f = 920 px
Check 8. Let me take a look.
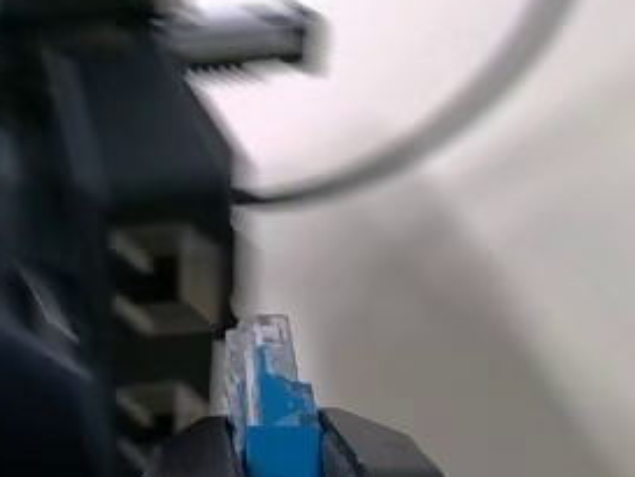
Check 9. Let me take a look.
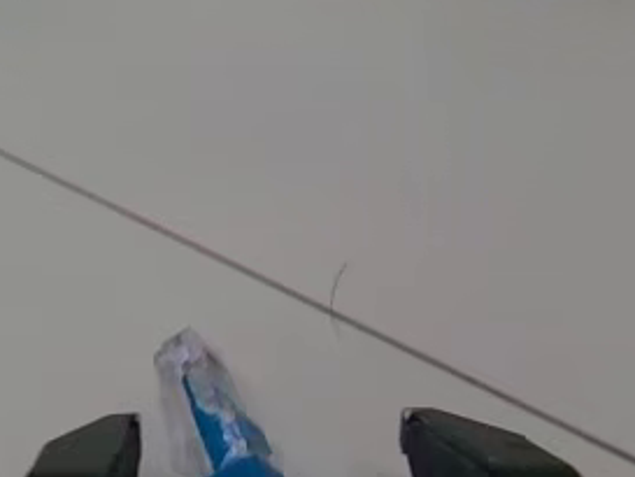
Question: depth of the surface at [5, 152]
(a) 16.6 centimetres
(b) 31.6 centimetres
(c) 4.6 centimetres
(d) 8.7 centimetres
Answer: (a)

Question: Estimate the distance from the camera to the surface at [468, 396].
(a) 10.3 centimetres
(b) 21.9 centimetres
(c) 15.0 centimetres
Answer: (c)

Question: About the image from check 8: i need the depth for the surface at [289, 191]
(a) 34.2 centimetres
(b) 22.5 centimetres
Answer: (a)

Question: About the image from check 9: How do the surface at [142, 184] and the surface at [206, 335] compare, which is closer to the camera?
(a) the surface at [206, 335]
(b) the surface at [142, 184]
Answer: (a)

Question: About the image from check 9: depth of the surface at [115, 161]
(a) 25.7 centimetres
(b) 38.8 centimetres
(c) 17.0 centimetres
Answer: (c)

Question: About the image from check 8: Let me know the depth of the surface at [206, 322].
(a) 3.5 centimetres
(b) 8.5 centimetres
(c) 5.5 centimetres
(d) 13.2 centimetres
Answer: (d)

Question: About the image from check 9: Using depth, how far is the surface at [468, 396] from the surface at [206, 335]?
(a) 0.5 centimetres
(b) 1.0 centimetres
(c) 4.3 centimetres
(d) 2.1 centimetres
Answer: (c)

